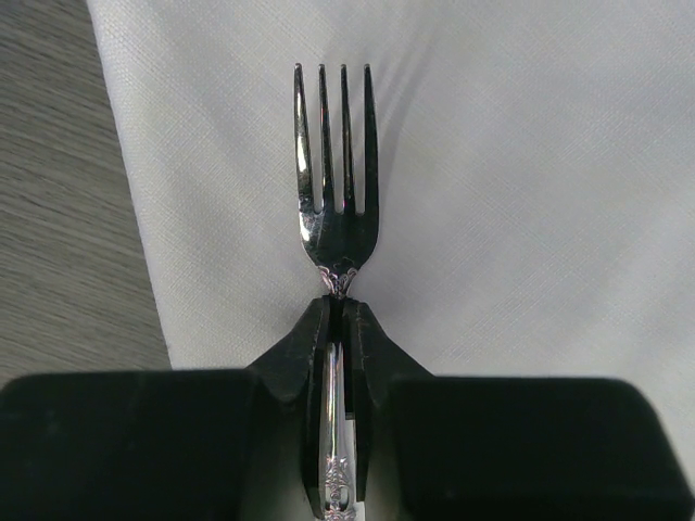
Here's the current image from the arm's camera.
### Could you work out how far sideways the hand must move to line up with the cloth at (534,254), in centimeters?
right: 6.6 centimeters

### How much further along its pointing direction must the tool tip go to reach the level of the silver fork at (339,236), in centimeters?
approx. 1.2 centimeters

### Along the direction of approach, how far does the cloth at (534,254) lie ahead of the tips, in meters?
approx. 0.013 meters

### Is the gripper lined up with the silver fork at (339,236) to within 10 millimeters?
no

